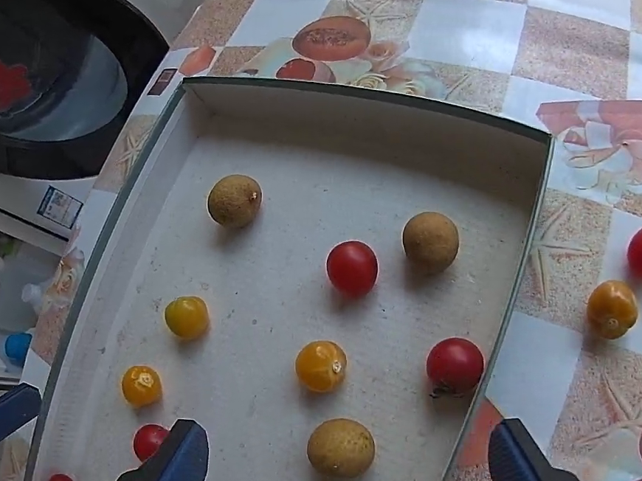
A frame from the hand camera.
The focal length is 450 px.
Suppose the red tomato @ (351, 266) is dragged straight away from the orange tomato @ (614, 302). Which way does it move in the camera's view, right or left?
(1) left
(2) right
(1) left
To stop the red tomato @ (351, 266) from being pushed sideways into the orange tomato @ (614, 302), which side of the red tomato @ (351, 266) should a stopper go on, right or left, as the camera sees it?
(1) right
(2) left
(1) right
